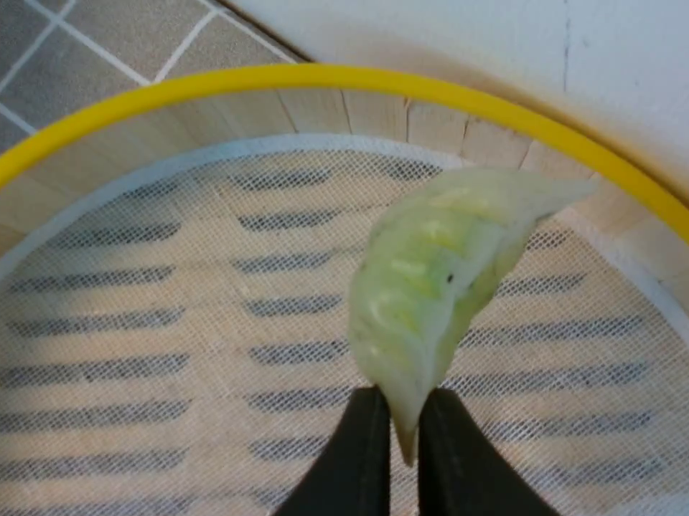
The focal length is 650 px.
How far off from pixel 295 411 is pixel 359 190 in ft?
0.223

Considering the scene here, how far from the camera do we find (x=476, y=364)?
18.9cm

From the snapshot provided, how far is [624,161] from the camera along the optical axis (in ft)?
0.541

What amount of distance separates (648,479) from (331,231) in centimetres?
11.5

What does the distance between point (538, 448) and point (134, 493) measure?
0.116 m

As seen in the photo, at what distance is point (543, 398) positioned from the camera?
186 millimetres

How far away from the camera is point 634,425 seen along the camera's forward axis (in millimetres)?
183

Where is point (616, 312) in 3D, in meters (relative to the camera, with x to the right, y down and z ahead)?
(0.079, 0.016, 0.187)

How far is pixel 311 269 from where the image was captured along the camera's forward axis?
19.4 centimetres

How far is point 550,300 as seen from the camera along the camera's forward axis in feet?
0.621

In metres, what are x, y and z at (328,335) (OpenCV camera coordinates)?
(-0.005, 0.023, 0.191)

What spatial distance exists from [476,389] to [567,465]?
33 mm

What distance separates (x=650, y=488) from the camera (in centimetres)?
18.0

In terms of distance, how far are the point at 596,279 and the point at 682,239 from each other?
0.093 ft

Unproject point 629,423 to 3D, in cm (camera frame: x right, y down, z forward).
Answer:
(8.1, 4.7, 18.3)

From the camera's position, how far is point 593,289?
0.188m

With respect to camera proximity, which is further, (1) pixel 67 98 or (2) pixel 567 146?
(1) pixel 67 98

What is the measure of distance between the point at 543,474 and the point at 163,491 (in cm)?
10.8

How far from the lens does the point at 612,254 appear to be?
18.8 cm
